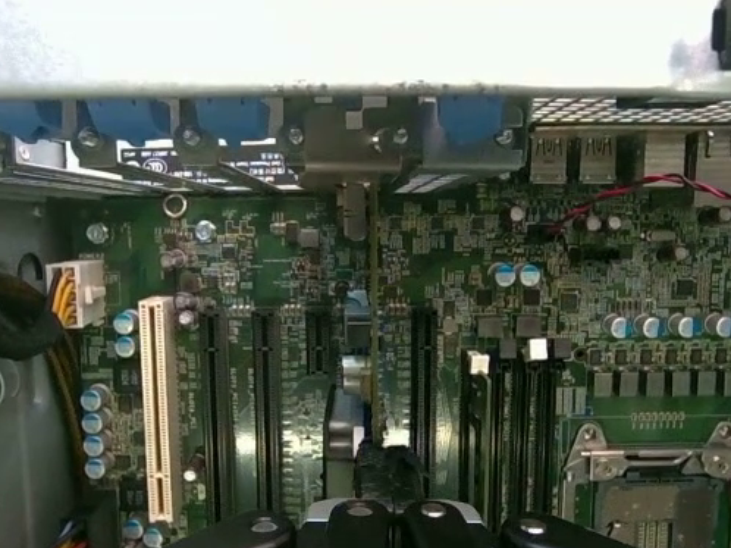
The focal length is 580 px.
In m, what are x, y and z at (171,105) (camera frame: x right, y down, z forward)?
(-0.036, -0.031, 0.108)

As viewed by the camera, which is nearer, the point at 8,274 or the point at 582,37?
the point at 582,37

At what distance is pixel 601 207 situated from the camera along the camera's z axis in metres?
0.222

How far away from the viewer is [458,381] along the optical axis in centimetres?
22.9

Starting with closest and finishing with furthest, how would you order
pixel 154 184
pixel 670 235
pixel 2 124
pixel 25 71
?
1. pixel 25 71
2. pixel 2 124
3. pixel 154 184
4. pixel 670 235

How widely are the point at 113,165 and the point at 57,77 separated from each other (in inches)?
1.82

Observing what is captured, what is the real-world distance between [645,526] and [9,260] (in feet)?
0.861

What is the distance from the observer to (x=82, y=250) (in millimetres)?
221

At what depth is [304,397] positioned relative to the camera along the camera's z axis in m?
0.228

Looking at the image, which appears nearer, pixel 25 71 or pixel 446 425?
pixel 25 71

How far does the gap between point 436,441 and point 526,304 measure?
6.5 centimetres

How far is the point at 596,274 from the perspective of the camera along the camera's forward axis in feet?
0.746

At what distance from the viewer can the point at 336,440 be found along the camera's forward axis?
165 millimetres

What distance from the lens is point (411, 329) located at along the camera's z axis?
0.225 meters

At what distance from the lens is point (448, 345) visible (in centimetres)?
22.8

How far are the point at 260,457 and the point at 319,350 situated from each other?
0.050m

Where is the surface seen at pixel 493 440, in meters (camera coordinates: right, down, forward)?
(0.051, 0.066, 0.229)

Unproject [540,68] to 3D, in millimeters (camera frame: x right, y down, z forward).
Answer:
(22, -26, 73)

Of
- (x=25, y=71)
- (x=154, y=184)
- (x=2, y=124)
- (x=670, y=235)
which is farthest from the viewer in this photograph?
(x=670, y=235)

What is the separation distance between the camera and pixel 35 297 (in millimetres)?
191

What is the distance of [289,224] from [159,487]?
0.113m

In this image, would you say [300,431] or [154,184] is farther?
[300,431]

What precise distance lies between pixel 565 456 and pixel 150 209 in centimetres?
19.1
